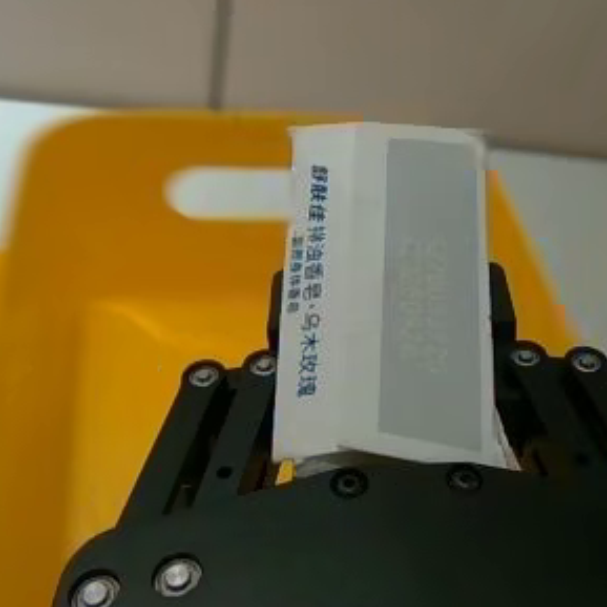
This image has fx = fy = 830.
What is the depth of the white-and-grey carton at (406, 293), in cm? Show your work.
Actual size ≈ 3.7 cm
Edges: (281, 290), (487, 295)
Size in the image = sqrt((487 - 281)^2 + (295 - 290)^2) = 206 px
Distance from the camera = focal length * actual size / size in the image = 830 * 3.7 / 206 = 14.9 cm
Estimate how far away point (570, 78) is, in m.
0.52
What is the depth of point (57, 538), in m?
0.31
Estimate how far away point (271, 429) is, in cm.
14.3
